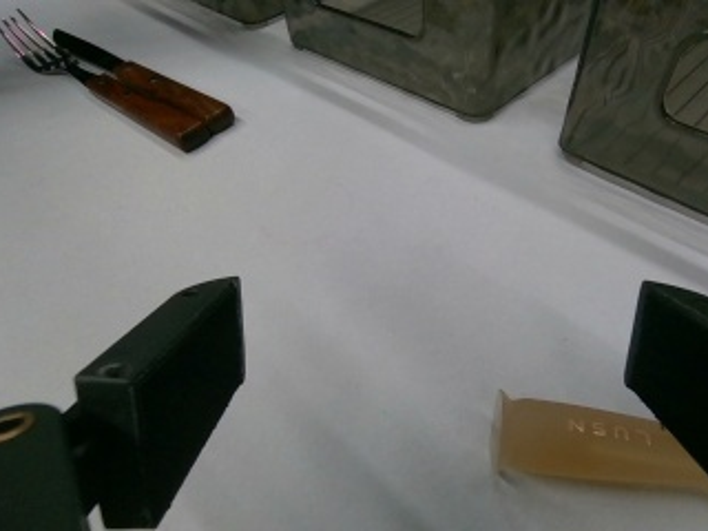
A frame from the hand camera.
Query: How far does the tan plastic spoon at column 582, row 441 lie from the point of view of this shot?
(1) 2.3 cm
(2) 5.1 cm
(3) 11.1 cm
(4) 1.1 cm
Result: (3)
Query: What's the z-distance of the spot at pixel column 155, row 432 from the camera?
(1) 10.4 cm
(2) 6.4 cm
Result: (2)
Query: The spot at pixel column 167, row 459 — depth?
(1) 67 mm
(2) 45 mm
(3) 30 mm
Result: (1)
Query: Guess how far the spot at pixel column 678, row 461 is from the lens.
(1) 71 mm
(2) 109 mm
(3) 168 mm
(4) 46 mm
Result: (2)
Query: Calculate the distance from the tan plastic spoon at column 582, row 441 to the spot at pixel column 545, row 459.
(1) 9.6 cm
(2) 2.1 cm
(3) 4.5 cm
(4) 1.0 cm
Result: (4)
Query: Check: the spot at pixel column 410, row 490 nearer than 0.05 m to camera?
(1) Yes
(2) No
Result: (2)
